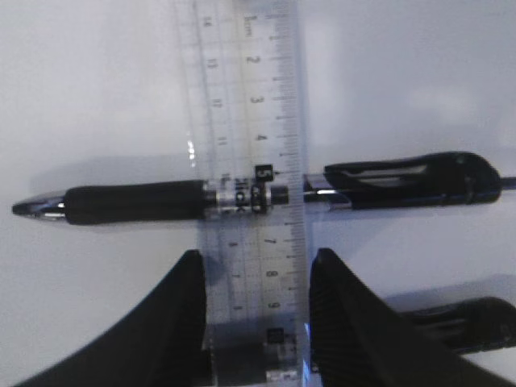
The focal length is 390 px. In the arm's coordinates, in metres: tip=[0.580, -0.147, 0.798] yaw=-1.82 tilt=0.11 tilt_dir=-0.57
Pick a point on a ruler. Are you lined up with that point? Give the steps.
Ruler: pixel (239, 43)
Spot straight below the gripper: (255, 261)
Offset right in the picture ≈ -0.004 m
Offset up in the picture ≈ 0.063 m
Picture right, in the arm's axes = (cos(yaw), sin(yaw)) = (cos(-1.82), sin(-1.82)) = (-0.247, -0.969)
Picture up, in the arm's axes = (-sin(yaw), cos(yaw)) = (0.969, -0.247)
Move = offset right * picture right + offset up * picture up = -0.004 * (-0.247, -0.969) + 0.063 * (0.969, -0.247) = (0.062, -0.012) m
Goal = tip + move = (0.580, -0.147) + (0.062, -0.012) = (0.642, -0.159) m
Distance to move = sqrt(0.062^2 + (-0.012)^2) = 0.063 m
Lined up (within 0.02 m)? 0.063 >= 0.02, so no
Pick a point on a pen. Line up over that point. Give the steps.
Pen: pixel (447, 177)
Spot straight below the gripper: (255, 261)
Offset right in the picture ≈ 0.055 m
Offset up in the picture ≈ 0.027 m
Picture right, in the arm's axes = (cos(yaw), sin(yaw)) = (cos(-1.82), sin(-1.82)) = (-0.247, -0.969)
Picture up, in the arm's axes = (-sin(yaw), cos(yaw)) = (0.969, -0.247)
Move = offset right * picture right + offset up * picture up = 0.055 * (-0.247, -0.969) + 0.027 * (0.969, -0.247) = (0.013, -0.060) m
Goal = tip + move = (0.580, -0.147) + (0.013, -0.060) = (0.593, -0.207) m
Distance to move = sqrt(0.013^2 + (-0.060)^2) = 0.061 m
Lined up before the move (within 0.02 m)? 0.061 >= 0.02, so no
